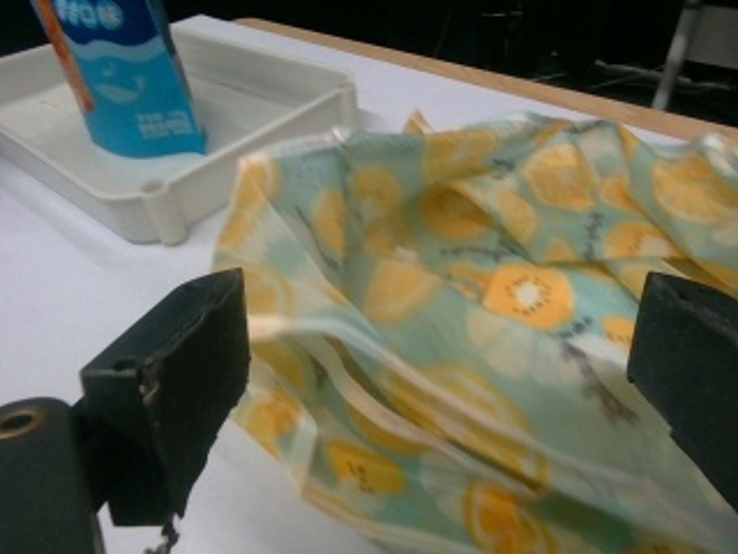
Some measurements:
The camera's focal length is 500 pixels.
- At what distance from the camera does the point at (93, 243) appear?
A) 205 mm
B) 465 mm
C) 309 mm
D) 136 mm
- C) 309 mm
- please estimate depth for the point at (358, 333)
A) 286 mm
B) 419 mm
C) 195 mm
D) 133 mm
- D) 133 mm
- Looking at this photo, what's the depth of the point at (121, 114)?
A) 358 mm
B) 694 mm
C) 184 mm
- A) 358 mm
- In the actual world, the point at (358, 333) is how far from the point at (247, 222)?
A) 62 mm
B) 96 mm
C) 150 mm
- A) 62 mm
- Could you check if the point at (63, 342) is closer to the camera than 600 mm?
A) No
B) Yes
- B) Yes
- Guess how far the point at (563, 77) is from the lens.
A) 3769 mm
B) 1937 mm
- B) 1937 mm
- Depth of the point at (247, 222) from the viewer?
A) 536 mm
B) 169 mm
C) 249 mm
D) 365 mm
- B) 169 mm
